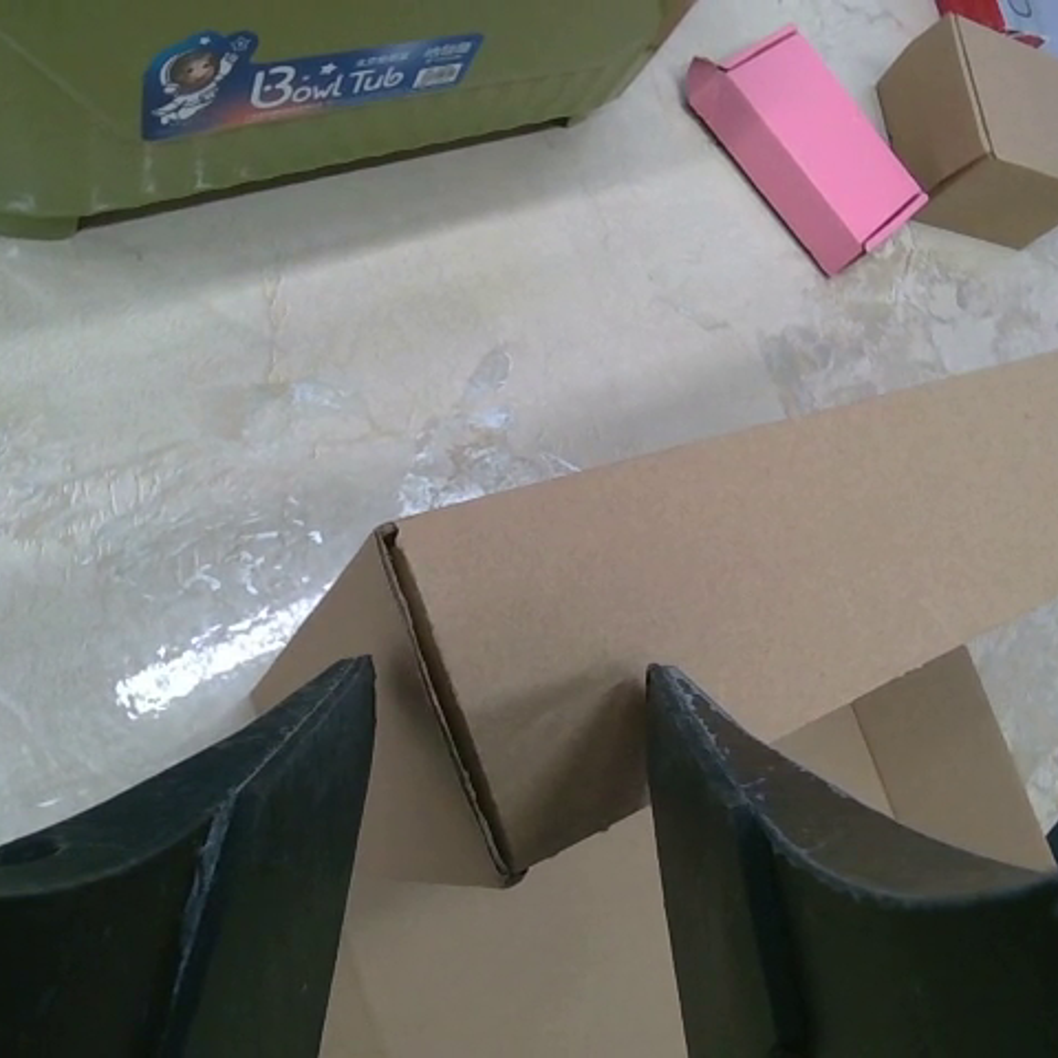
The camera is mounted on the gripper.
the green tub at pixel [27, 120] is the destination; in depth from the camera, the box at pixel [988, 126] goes closer
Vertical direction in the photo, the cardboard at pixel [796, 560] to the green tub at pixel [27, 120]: up.
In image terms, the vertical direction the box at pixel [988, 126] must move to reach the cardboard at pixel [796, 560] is down.
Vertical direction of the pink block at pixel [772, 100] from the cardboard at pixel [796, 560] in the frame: up
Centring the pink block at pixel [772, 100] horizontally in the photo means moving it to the left.
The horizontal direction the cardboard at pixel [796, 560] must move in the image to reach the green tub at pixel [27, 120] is left.
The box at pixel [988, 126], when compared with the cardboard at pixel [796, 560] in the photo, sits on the right.
